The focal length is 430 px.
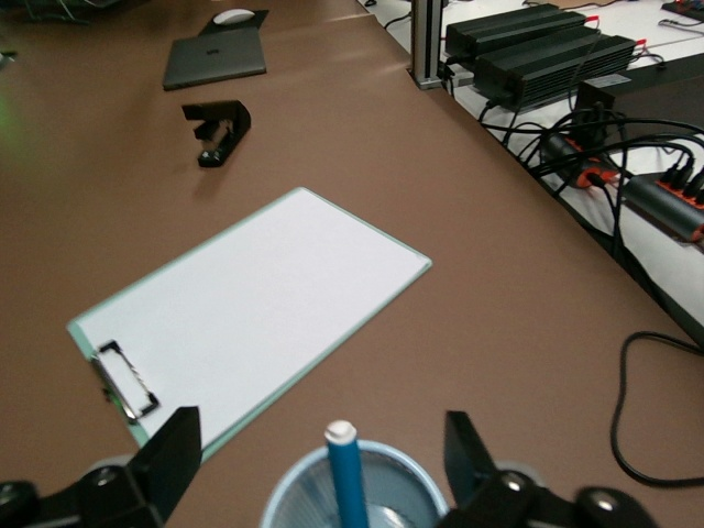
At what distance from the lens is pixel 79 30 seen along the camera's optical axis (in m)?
1.281

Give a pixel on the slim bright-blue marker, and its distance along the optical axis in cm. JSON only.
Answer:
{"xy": [345, 473], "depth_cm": 20.5}

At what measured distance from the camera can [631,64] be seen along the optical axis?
766 mm

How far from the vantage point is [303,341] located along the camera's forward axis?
0.387 meters

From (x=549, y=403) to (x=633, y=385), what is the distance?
0.228 feet

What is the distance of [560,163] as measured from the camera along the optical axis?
52.3 centimetres

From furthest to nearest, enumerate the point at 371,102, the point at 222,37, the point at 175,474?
the point at 222,37, the point at 371,102, the point at 175,474

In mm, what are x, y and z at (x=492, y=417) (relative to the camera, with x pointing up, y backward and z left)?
(-116, -323, -105)

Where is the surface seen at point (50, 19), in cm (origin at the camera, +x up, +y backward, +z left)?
(82.2, -140.7, 101.4)

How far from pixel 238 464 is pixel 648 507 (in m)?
0.279

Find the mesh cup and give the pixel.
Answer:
(406, 494)

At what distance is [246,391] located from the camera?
0.355 m

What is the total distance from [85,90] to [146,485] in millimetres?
1043

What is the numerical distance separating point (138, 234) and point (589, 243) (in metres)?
0.522

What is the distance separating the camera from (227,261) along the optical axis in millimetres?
473

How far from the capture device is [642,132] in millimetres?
519

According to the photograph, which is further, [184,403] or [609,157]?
[609,157]

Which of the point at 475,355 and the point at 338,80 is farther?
the point at 338,80

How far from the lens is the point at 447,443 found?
14.5 cm
